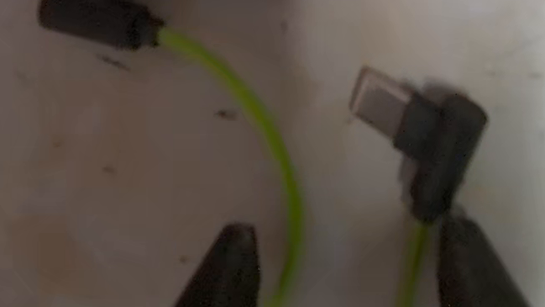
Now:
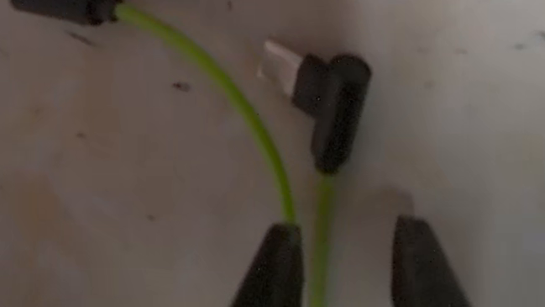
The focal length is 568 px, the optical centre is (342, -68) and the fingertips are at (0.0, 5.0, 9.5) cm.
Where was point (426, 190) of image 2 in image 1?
[496, 222]
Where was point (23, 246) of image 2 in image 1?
[33, 295]
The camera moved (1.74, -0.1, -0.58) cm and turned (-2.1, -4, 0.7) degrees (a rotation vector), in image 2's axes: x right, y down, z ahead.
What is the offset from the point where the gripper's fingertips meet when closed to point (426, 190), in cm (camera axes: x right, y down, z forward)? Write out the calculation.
Match in image 1: (496, 222)
Lens distortion: small
Without the rotation = (496, 222) rotated by (2.1, 4, -0.7) degrees = (540, 200)
Parallax in x = 540 - 426 = 114 px
Pixels from centre = 540 - 342 = 198 px
Depth = (focal length * move right - pixels from centre * move ahead) / parallax = (568 * 1.74 - 198 * (-0.58)) / 114 = (988.32 - (-114.84)) / 114 = 1103.16 / 114 = 9.7 cm
Right of the camera: about 1.4 cm
Down from the camera: about 4.1 cm
From the fingertips = (right, down, depth) - fingertips = (1.4, 4.1, 9.7) - (0.0, 5.0, 9.5) = (1.4, -0.9, 0.2) cm
If I closed now, would that point be between the fingertips? maybe
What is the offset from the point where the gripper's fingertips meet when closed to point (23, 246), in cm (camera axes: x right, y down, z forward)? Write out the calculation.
Match in image 1: (33, 295)
Lens distortion: small
Without the rotation = (33, 295) rotated by (2.1, 4, -0.7) degrees = (93, 258)
Parallax in x = 93 - 23 = 70 px
Pixels from centre = 93 - 342 = -249 px
Depth = (focal length * move right - pixels from centre * move ahead) / parallax = (568 * 1.74 - (-249) * (-0.58)) / 70 = (988.32 - 144.42) / 70 = 843.9 / 70 = 12.1 cm
Right of the camera: about -6.8 cm
Down from the camera: about 6.3 cm
From the fingertips = (right, down, depth) - fingertips = (-6.8, 6.3, 12.1) - (0.0, 5.0, 9.5) = (-6.8, 1.3, 2.6) cm
If I closed now, would that point be between the fingertips? no
